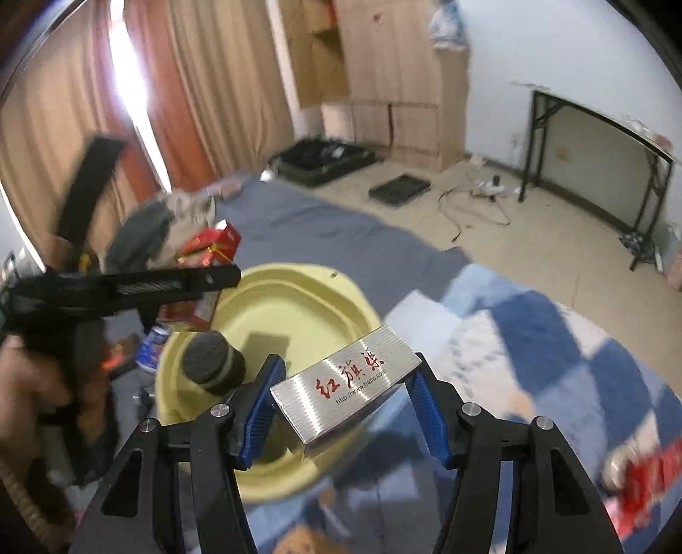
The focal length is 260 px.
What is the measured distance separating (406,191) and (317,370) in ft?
4.52

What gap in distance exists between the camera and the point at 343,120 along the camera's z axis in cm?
179.1

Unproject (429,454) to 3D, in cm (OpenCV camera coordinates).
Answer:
(7.9, 15.4, 20.5)

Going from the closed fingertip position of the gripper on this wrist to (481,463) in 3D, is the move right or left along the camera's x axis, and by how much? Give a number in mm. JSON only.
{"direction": "right", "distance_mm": 34}

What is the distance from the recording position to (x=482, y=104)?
1288 millimetres

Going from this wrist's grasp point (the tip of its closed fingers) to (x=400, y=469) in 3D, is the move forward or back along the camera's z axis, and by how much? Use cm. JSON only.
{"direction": "forward", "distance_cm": 7.2}

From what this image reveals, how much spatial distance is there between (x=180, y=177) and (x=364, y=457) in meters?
2.00

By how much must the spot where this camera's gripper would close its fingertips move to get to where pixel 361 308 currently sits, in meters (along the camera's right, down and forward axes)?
(0.016, -0.018, 0.158)

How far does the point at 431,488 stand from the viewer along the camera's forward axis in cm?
18.2

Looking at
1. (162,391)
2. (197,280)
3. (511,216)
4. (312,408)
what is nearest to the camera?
(312,408)

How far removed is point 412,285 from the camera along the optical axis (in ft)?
1.09

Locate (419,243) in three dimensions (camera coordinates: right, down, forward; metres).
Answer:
(0.113, -0.074, 0.387)

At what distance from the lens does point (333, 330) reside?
12.32 inches

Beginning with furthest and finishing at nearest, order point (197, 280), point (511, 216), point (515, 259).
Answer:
point (511, 216) > point (515, 259) > point (197, 280)

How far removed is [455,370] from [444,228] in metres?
1.01

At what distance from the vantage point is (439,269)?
341 mm

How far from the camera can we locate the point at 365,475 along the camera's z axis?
20.4cm

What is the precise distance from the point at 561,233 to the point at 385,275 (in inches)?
51.10

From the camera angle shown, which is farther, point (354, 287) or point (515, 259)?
point (515, 259)

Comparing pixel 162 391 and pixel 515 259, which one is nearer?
pixel 162 391

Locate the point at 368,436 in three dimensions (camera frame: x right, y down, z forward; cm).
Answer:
(2.2, 14.2, 22.9)

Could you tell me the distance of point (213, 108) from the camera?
1329mm

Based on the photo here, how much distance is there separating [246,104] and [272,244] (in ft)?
5.83

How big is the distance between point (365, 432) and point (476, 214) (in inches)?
49.48

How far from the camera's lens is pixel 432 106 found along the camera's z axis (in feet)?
4.04

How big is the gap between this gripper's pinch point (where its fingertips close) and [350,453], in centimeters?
15.1
